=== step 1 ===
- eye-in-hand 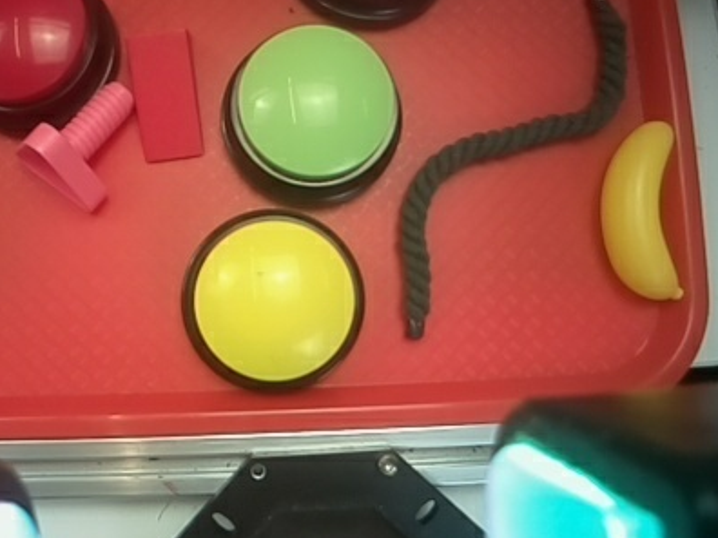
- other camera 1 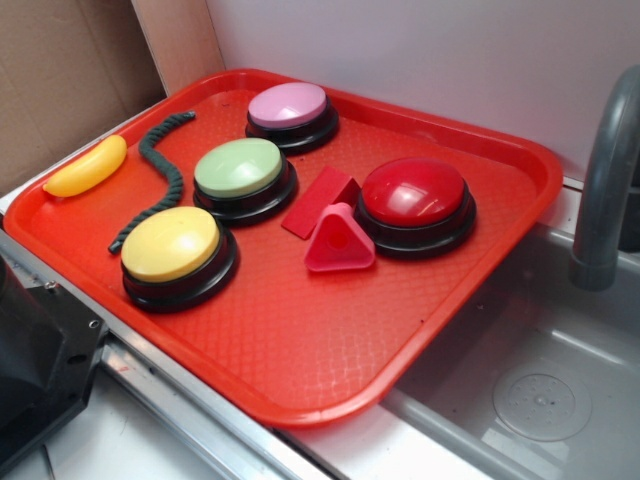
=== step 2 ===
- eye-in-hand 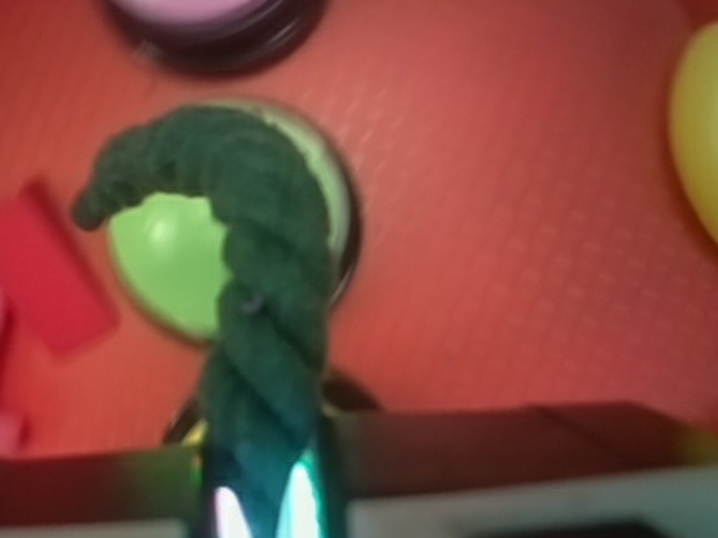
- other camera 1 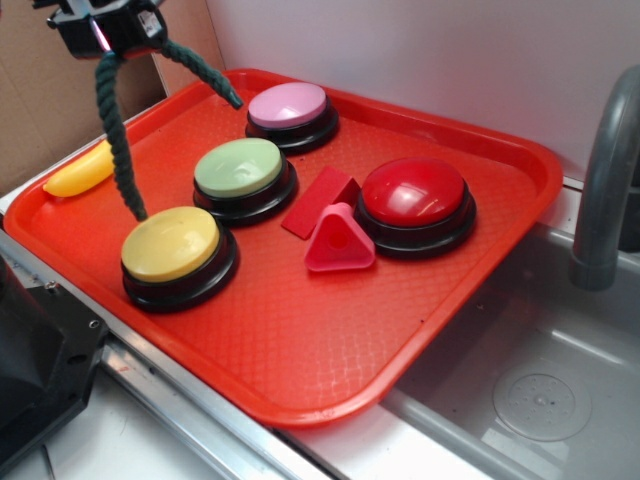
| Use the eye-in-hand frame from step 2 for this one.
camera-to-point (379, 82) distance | 213 mm. |
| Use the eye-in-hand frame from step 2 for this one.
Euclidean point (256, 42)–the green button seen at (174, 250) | 77 mm. |
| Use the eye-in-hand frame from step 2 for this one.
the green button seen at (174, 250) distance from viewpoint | 180 mm. |
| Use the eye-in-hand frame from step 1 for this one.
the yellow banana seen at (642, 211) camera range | 301 mm. |
